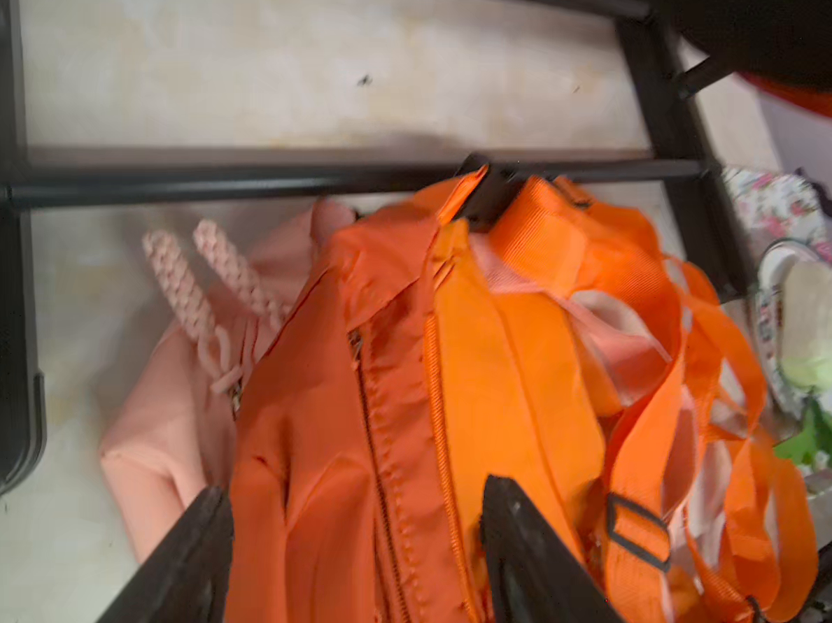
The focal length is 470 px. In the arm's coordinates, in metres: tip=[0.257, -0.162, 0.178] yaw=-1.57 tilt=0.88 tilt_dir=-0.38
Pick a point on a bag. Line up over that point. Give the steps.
Bag: at (516, 352)
Spot straight below the gripper: (255, 474)
Error right in the picture ~ 0.172 m
Error up in the picture ~ 0.055 m
Picture right, in the arm's axes = (cos(yaw), sin(yaw)) = (cos(-1.57), sin(-1.57)) = (0.001, -1.000)
Picture up, in the arm's axes = (-sin(yaw), cos(yaw)) = (1.000, 0.001)
Move = error right * picture right + error up * picture up = 0.172 * (0.001, -1.000) + 0.055 * (1.000, 0.001) = (0.055, -0.172) m
Target = tip + move = (0.257, -0.162) + (0.055, -0.172) = (0.312, -0.334) m
Distance to move = sqrt(0.055**2 + (-0.172)**2) = 0.181 m
Already lined up (within 0.02 m)? 0.181 >= 0.02, so no
